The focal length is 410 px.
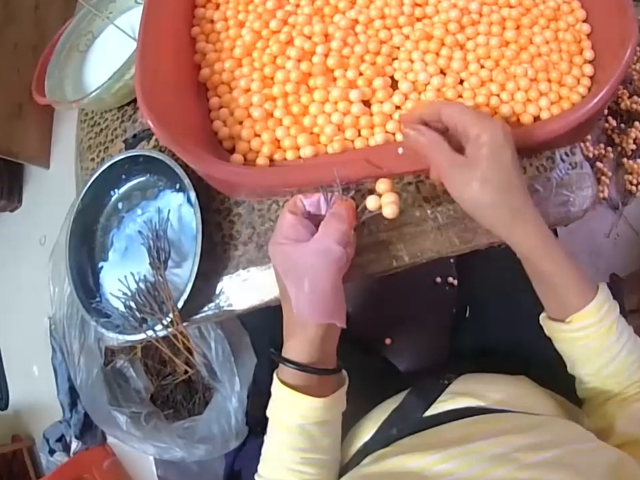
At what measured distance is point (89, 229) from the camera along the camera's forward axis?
1.482 feet

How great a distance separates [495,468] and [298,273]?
0.20 metres

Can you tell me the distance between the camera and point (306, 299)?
31.0cm

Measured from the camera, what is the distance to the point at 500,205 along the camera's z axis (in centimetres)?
27.6

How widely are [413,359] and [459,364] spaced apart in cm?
38.2

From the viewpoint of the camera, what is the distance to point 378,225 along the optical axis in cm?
39.0

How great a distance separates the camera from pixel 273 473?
0.32m

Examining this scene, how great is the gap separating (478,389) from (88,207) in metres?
0.48

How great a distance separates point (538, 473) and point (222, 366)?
25.37 inches

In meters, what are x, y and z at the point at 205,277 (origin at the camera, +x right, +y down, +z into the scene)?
(-0.121, 0.037, 0.420)

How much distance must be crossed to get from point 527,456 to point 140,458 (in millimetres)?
1056

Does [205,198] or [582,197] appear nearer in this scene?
[582,197]

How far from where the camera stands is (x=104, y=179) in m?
0.44

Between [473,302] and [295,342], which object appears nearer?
[295,342]

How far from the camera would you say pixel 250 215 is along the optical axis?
41.9 cm

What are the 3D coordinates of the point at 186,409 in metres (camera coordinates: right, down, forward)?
(-0.314, 0.377, 0.846)

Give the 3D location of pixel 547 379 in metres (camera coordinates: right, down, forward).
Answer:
(0.266, 0.159, 0.405)

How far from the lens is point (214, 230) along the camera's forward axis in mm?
422

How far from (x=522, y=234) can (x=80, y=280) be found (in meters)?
0.48

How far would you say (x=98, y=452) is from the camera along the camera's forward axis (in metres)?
0.94
